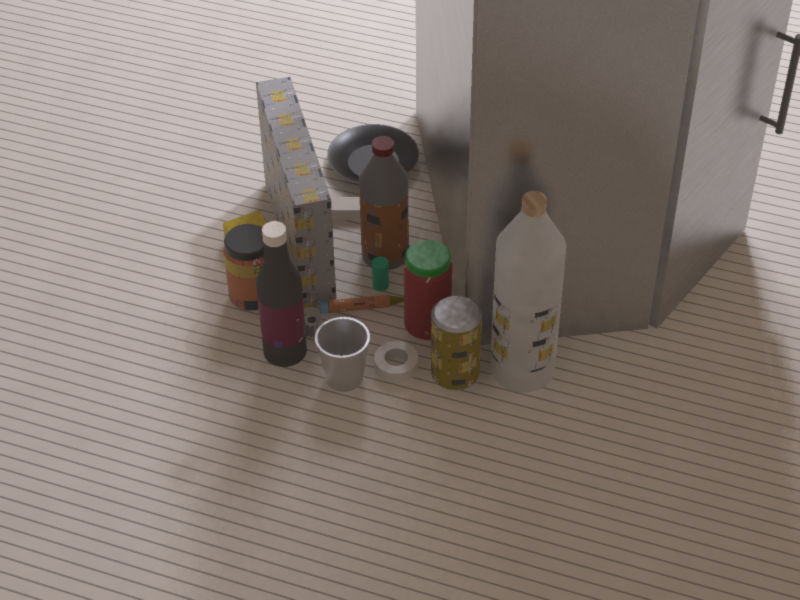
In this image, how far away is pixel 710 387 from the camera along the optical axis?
2.10 m

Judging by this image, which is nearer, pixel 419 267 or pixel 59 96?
pixel 419 267

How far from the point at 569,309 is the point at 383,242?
0.939 feet

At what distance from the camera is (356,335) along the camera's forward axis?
6.877 feet

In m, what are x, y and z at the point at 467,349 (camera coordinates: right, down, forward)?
(0.088, 0.065, 2.044)

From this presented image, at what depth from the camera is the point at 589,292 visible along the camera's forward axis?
211.1 cm

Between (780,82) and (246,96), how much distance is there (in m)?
0.87

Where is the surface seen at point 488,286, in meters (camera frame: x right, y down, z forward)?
(0.117, -0.018, 2.078)

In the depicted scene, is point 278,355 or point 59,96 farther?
point 59,96

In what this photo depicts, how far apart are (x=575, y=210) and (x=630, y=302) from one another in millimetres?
203

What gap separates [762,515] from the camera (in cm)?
195.8

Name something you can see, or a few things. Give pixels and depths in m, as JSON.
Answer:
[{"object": "can", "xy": [456, 342], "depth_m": 2.030}, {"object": "jar", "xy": [425, 284], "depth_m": 2.081}]

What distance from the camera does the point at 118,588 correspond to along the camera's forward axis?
6.206 ft

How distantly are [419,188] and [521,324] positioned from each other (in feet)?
1.47

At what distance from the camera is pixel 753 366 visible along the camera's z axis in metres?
2.13

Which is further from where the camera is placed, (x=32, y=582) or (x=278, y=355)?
(x=278, y=355)

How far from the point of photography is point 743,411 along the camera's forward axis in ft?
6.81

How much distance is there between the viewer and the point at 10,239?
2314 millimetres
